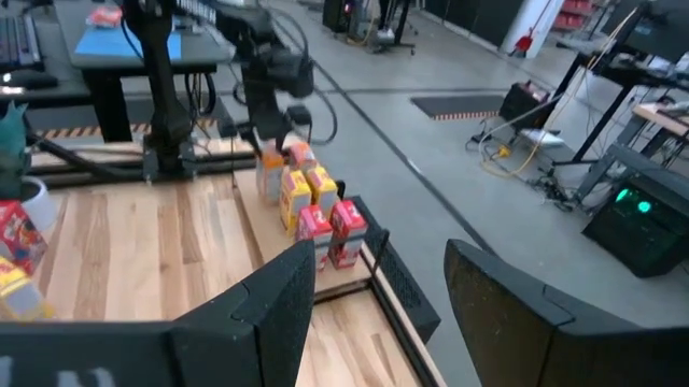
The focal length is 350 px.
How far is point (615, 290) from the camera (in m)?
2.09
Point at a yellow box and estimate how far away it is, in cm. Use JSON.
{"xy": [295, 192], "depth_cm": 69.5}
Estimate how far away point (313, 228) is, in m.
0.63
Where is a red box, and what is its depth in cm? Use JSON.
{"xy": [23, 242], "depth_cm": 61.1}
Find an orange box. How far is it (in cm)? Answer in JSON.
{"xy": [303, 157], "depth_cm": 79.0}
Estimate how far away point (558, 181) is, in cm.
288.1
